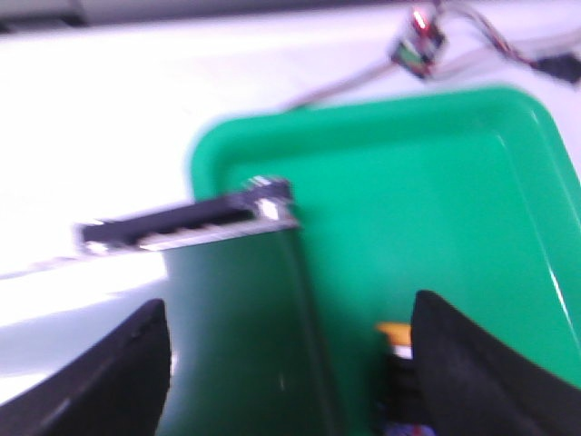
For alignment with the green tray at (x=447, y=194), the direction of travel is right.
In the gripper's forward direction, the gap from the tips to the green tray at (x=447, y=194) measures twenty-two centimetres.
